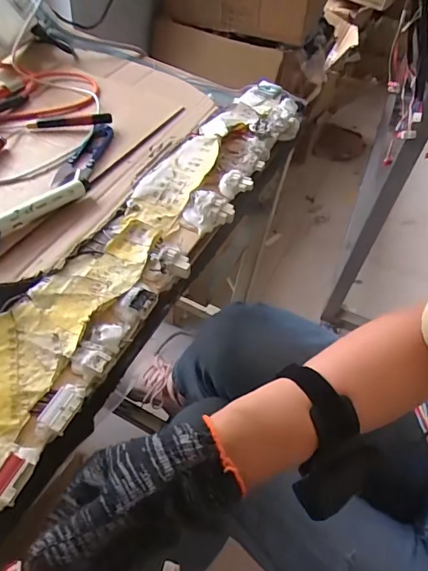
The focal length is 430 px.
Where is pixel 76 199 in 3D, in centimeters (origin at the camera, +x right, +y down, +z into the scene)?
(-13.5, -8.4, 42.0)

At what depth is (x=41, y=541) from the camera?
0.778 feet

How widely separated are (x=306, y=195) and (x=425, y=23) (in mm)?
1016

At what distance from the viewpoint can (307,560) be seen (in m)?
0.395

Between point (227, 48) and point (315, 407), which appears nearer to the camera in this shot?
point (315, 407)

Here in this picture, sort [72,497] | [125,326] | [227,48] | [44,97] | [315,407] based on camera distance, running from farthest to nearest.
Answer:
1. [227,48]
2. [44,97]
3. [125,326]
4. [315,407]
5. [72,497]

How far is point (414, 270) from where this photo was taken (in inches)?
60.27

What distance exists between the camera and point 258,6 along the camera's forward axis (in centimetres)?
113.3

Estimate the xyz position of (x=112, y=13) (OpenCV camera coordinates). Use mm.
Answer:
(-356, -949, 1492)

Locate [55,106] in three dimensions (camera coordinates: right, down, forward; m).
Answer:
(-0.202, -0.227, 0.543)

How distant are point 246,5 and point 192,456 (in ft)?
4.025

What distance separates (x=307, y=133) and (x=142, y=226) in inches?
56.68

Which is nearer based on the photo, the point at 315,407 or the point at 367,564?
the point at 315,407

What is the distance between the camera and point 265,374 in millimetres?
435

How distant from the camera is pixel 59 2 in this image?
1003 mm

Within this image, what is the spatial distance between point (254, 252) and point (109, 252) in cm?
41.9

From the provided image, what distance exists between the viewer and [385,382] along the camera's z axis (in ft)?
1.080

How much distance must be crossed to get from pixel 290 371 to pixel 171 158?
0.278m

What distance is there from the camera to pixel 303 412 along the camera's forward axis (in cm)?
30.5

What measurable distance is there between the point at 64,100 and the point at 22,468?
1.518ft

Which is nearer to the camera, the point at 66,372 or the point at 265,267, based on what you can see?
the point at 66,372

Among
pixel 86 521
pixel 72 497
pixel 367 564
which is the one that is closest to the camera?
pixel 86 521

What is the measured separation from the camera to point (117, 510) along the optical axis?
9.77 inches
